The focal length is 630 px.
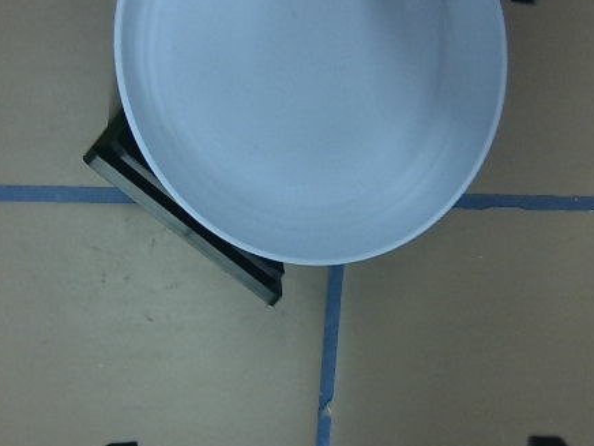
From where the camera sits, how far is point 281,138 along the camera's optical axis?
342 mm

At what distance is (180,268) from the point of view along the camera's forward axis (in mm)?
369

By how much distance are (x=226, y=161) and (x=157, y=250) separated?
71mm

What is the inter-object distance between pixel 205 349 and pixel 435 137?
0.186 m

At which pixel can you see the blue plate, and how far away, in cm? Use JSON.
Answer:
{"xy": [308, 77], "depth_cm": 33.3}

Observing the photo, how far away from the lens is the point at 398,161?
34.9 centimetres

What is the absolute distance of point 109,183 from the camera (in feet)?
1.140

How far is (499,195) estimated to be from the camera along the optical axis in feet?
1.263

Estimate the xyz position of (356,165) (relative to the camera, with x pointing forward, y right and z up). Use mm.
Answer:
(352, 33, 32)

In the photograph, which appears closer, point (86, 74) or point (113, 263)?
point (86, 74)

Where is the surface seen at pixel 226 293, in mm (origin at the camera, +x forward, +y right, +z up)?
(378, -42, -43)

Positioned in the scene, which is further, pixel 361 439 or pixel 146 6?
pixel 361 439

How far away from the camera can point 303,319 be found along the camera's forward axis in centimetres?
39.1

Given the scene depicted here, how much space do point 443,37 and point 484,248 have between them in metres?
0.136

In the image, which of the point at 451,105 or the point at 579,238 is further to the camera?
the point at 579,238

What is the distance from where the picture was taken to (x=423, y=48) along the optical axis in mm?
334

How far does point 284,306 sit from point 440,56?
0.170 m

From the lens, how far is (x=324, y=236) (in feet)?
1.107
